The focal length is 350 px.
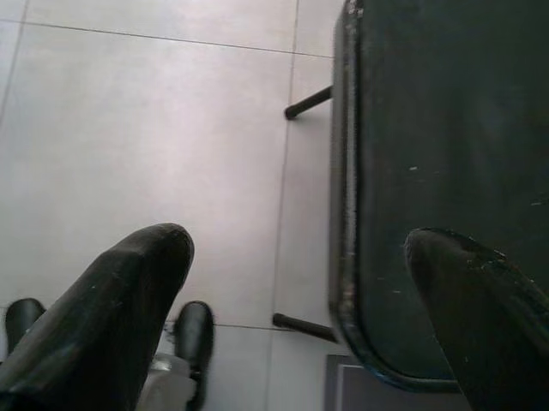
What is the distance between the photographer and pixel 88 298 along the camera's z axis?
0.061 m

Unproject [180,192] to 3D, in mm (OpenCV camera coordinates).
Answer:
(-182, -18, 670)

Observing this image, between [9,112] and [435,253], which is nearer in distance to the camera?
[435,253]

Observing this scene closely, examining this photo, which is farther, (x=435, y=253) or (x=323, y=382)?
(x=323, y=382)

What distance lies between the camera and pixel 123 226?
650 millimetres

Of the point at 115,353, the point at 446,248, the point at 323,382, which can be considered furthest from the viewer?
the point at 323,382

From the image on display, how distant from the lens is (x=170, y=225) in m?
0.102

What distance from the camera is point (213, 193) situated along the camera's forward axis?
67.6 cm

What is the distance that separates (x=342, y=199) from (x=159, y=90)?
0.560m

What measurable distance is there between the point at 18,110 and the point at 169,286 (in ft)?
2.567

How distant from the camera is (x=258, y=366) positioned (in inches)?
25.65

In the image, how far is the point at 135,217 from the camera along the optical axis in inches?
25.76

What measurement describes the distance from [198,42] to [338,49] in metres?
0.496

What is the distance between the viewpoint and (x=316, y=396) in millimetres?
644

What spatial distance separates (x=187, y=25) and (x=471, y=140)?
25.30 inches

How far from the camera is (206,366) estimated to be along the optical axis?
0.640 m

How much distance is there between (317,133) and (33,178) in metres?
0.557

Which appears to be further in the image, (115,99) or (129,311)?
(115,99)

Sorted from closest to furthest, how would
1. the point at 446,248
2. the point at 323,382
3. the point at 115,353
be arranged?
the point at 115,353 → the point at 446,248 → the point at 323,382

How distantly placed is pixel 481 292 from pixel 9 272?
77.8 cm

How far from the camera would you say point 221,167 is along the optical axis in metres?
0.686

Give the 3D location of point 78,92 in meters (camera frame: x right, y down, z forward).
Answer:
(-0.391, -0.217, 0.689)

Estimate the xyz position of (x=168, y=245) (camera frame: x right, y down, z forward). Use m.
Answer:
(-0.027, 0.011, 0.088)
